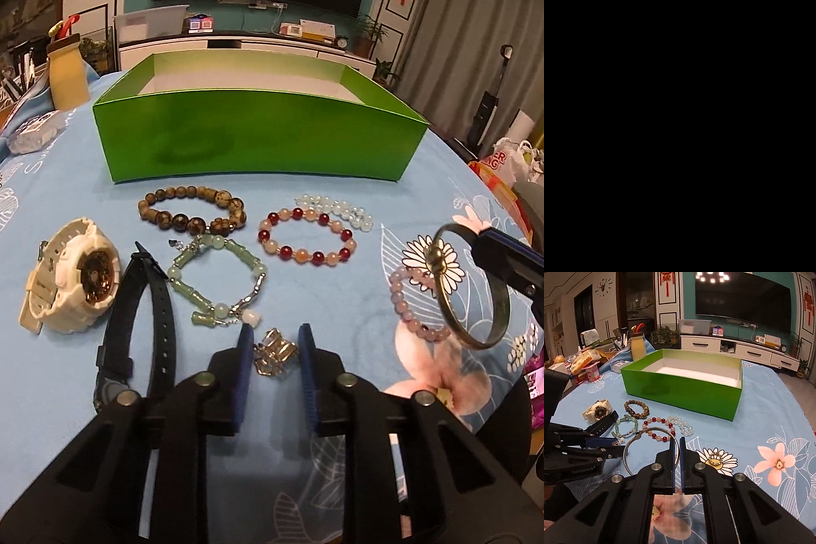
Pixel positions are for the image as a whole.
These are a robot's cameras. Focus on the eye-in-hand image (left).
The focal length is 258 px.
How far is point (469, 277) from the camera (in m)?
0.182
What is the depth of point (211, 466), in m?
0.089
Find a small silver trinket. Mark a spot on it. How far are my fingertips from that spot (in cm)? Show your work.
Where the fingertips would meet: at (274, 332), depth ≈ 13.1 cm
Small silver trinket: at (277, 354), depth ≈ 12.3 cm
Ahead = object depth - fingertip depth = 12.3 - 13.1 = -0.8 cm
Right of the fingertips ≈ 0.2 cm
Down from the fingertips ≈ 1.0 cm
Total distance = √(ahead² + right² + down²) = √((-0.8)² + 0.2² + 1.0²) = 1.3 cm
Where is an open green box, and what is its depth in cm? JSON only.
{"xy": [258, 138], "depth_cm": 17.5}
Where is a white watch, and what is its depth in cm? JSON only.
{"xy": [74, 276], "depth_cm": 9.2}
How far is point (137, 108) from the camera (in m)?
0.130
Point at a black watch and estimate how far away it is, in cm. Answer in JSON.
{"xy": [157, 302], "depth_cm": 12.3}
